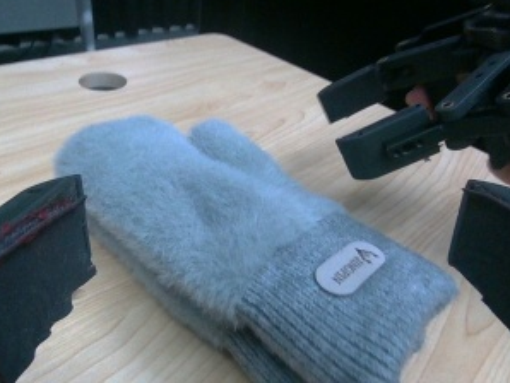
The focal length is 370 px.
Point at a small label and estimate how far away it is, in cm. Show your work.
Pixel: (353, 264)
Edges: (336, 255), (363, 281)
Span in pixels = √((363 − 336)² + (281 − 255)²) = 37 px
Actual span ≈ 1.5 cm
Depth = focal length × actual span / span in pixels = 370 × 1.5 / 37 = 15.0 cm
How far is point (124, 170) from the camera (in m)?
0.195
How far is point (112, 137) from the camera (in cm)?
21.3
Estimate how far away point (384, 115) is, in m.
0.429
